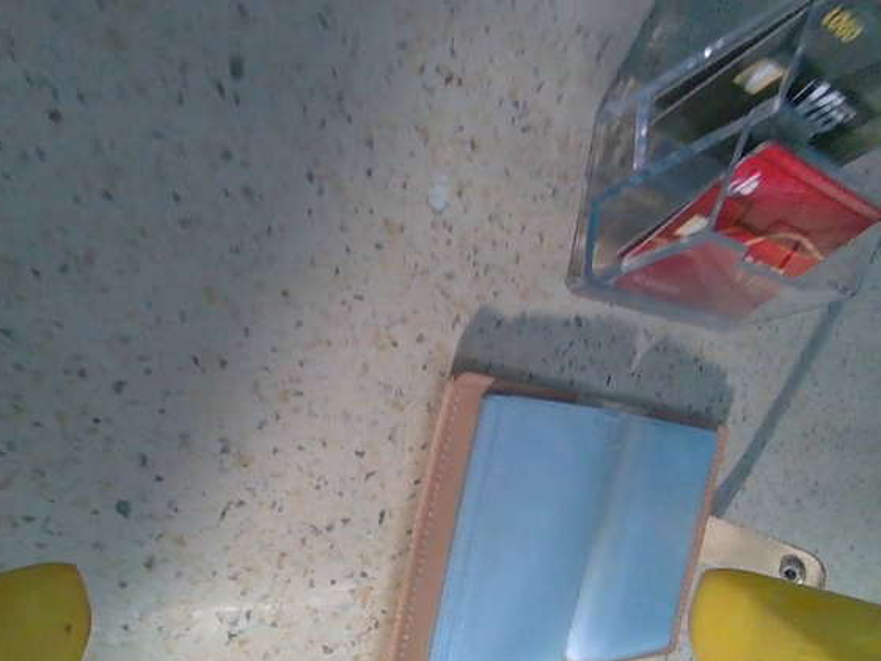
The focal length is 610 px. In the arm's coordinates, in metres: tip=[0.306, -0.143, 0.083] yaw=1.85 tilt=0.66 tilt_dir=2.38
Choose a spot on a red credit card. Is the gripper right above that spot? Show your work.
Red credit card: pixel (784, 211)
Going straight down, the gripper lands at: (226, 474)
Offset right in the image ≈ 0.171 m
Offset up in the image ≈ 0.072 m
Image right, in the arm's axes = (cos(yaw), sin(yaw)) = (cos(1.85), sin(1.85)) = (-0.276, 0.961)
Image up, in the arm's axes = (-sin(yaw), cos(yaw)) = (-0.961, -0.276)
Move = offset right × image right + offset up × image up = 0.171 × (-0.276, 0.961) + 0.072 × (-0.961, -0.276) = (-0.116, 0.144) m
Goal = tip + move = (0.306, -0.143) + (-0.116, 0.144) = (0.190, 0.001) m
Length of the move = √((-0.116)² + 0.144²) = 0.185 m
Lined up (within 0.02 m)? 0.185 ≥ 0.02, so no
